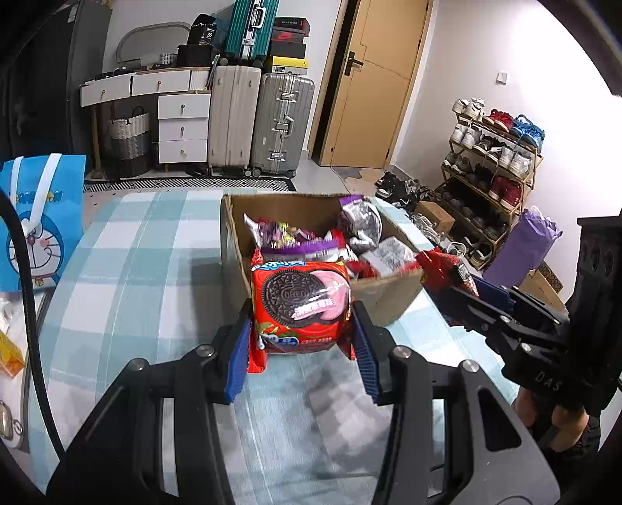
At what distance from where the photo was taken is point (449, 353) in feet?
1.075

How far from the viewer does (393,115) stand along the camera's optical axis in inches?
96.59

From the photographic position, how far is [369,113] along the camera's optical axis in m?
2.345

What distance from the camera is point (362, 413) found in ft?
0.786

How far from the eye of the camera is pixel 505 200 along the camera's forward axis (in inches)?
50.23

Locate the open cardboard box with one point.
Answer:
[392, 294]

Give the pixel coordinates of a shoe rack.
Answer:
(488,164)

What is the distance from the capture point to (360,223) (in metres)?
0.319

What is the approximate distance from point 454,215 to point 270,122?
1718 millimetres

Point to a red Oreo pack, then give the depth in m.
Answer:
[301, 304], 0.109 m

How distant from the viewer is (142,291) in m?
0.311

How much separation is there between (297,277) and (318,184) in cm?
212.8

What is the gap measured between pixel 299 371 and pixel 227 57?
2.023m

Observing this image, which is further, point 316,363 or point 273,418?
point 316,363

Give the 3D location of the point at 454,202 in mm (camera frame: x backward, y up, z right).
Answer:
(-1747, 371, 1290)

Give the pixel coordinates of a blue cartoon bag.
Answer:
[38, 221]

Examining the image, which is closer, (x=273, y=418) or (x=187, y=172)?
(x=273, y=418)

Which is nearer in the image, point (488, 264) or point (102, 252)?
point (102, 252)

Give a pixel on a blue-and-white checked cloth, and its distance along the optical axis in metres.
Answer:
[136, 252], 0.367 metres

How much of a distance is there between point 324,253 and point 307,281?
0.154 metres

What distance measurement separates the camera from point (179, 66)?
1304 millimetres

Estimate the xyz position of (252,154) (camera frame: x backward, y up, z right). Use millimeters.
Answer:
(-1904, 769, -444)
